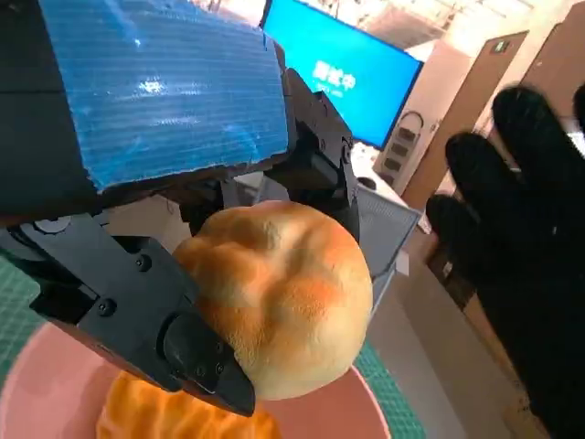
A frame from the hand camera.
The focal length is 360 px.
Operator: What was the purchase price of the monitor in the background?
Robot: The price of the monitor cannot be determined from the photo.
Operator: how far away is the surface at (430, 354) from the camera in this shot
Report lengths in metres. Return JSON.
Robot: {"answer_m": 2.06}
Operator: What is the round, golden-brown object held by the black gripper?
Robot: It appears to be a bread roll.
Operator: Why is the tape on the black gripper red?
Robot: The tape is blue, not red.
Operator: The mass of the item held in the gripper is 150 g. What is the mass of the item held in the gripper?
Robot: The mass of the item held in the gripper is 150 g.
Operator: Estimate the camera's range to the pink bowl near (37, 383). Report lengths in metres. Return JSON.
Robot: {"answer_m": 0.16}
